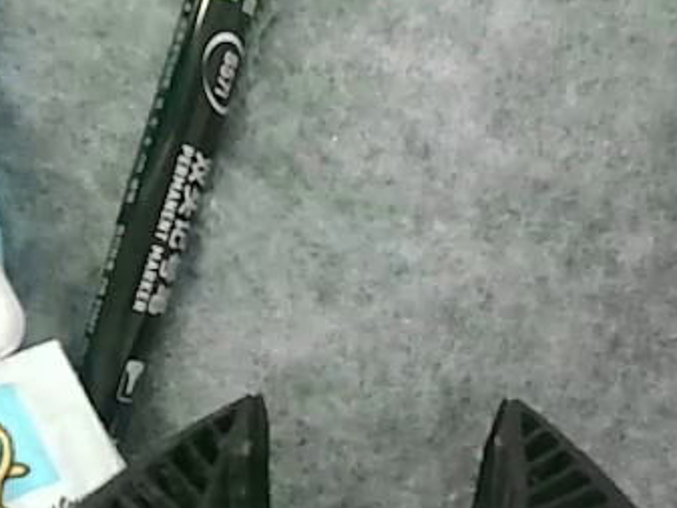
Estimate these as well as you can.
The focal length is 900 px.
[request] Find the depth of the pen at (169,187). (in inches)
[reply] About 5.0 inches
[request] Find the depth of the spot at (671,422). (in inches)
[reply] About 5.4 inches
[request] Find the depth of the spot at (587,422). (in inches)
[reply] About 5.4 inches
[request] Find the depth of the spot at (7,245). (in inches)
[reply] About 5.2 inches
[request] Find the depth of the spot at (193,350). (in inches)
[reply] About 5.2 inches
[request] Find the depth of the spot at (83,342). (in inches)
[reply] About 5.2 inches
[request] does the spot at (298,215) sit further than 7 inches away from the lens
(Y/N)
[reply] N
[request] In this picture, how far from the camera is the spot at (228,39)? (in inches)
[reply] About 5.1 inches
